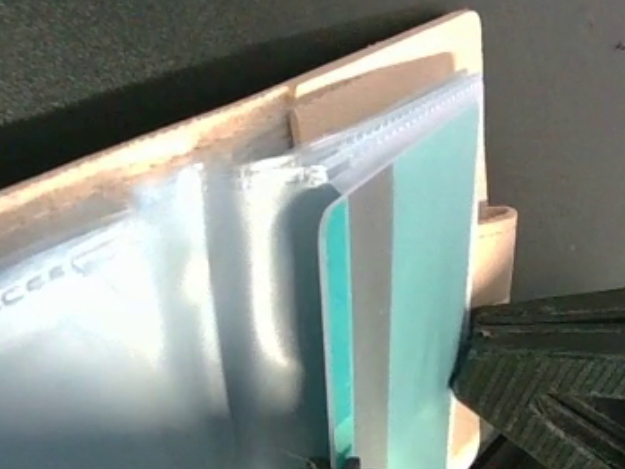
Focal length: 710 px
Tell me which of pixel (464, 70) and pixel (300, 250) sits nearer to the lens. Reply in plain English.
pixel (300, 250)
For the log: distance between pixel (464, 70) and pixel (140, 218) in inches? Reply in plain English.
approx 2.6 inches
Say which is more distant from the camera: pixel (140, 218) or pixel (512, 288). Reply in plain English.
Pixel (512, 288).
